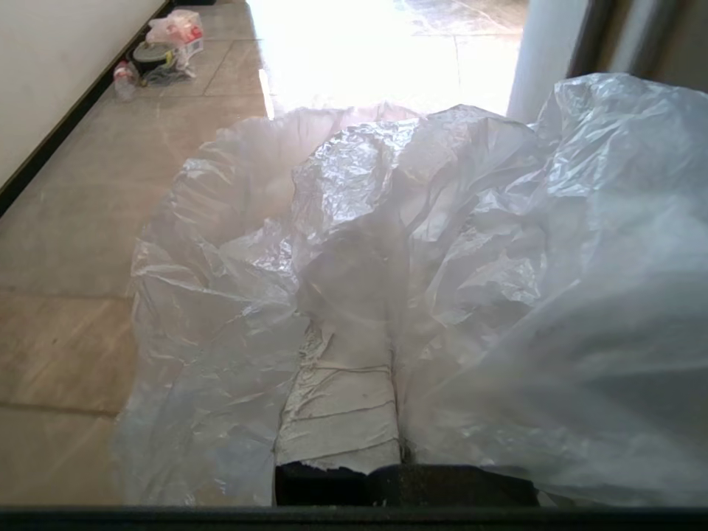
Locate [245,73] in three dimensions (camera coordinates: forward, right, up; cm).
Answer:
(161.8, -37.6, 65.9)

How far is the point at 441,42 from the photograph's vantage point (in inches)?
66.27

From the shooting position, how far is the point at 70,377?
86.2 cm

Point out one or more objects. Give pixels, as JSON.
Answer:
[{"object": "trash bag", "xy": [526, 258]}]

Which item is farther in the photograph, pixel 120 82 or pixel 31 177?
pixel 120 82

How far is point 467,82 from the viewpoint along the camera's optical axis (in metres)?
1.487

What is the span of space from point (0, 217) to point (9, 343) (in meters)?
0.433

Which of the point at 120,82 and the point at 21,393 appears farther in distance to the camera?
the point at 120,82

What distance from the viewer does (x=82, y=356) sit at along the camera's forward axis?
35.05 inches

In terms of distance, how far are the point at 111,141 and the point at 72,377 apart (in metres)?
0.800

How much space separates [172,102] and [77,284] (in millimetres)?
759

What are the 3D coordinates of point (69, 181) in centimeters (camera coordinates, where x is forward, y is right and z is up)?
(125.9, -77.4, 22.8)

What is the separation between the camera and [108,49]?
160.7 cm

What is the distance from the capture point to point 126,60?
5.639ft

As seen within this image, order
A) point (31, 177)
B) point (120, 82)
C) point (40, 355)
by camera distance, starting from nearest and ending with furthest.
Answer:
point (40, 355)
point (31, 177)
point (120, 82)

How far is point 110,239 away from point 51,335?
0.273 m

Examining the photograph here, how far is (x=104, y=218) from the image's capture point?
1155 millimetres

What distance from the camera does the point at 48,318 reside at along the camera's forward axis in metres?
0.957
